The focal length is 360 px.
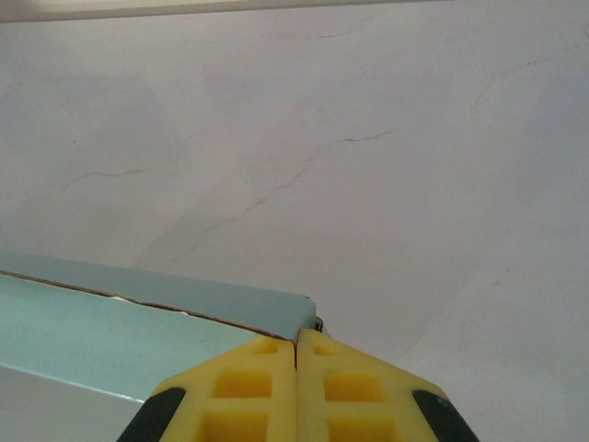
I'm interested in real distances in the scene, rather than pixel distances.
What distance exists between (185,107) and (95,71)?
175 millimetres

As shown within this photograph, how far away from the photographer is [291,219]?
28.4 centimetres

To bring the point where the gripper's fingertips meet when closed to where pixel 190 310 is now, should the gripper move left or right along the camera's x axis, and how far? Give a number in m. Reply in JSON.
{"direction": "left", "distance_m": 0.029}

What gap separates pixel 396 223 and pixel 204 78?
0.281 m

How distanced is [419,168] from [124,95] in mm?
342

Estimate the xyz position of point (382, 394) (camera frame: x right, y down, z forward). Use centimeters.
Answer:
(1.6, 3.2, 6.6)

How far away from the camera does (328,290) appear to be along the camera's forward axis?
0.246 metres

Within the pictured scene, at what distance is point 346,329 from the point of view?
0.755 ft

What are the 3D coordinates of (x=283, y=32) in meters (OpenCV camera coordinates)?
(-0.011, -0.228, 0.436)

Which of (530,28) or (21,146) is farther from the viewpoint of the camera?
(21,146)

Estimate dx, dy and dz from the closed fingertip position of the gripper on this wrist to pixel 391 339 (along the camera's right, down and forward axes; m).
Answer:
(0.060, 0.039, 0.128)

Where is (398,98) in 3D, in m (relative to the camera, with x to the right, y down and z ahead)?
(0.100, -0.115, 0.338)

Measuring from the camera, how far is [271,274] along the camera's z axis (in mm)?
260

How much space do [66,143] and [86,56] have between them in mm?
176

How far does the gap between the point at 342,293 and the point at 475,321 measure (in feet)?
0.271

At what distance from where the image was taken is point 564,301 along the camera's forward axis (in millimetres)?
217

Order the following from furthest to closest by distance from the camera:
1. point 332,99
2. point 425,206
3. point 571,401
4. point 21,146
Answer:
point 21,146
point 332,99
point 425,206
point 571,401

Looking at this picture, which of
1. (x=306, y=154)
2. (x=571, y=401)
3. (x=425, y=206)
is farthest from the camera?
(x=306, y=154)

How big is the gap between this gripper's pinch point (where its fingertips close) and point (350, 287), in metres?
0.156

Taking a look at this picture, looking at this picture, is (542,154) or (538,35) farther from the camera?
(538,35)

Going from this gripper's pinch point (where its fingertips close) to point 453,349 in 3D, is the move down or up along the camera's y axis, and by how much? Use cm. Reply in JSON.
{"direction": "down", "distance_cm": 4.3}

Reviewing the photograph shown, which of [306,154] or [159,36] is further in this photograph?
[159,36]

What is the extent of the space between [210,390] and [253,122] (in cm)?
31.7

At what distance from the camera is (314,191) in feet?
0.968

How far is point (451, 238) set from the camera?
25.2 centimetres

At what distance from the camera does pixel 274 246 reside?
27.3cm

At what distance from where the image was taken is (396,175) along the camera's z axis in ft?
0.952
